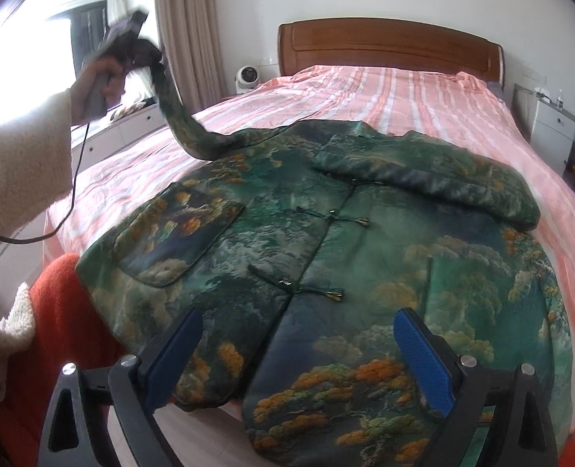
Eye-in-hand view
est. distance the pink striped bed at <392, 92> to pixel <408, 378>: 139.9 centimetres
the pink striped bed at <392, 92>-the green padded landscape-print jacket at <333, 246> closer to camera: The green padded landscape-print jacket
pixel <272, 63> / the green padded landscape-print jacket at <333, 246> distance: 213.2 centimetres
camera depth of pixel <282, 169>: 35.2 centimetres
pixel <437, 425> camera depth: 9.3 centimetres
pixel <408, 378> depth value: 12.3 centimetres
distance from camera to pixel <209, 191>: 31.5 centimetres
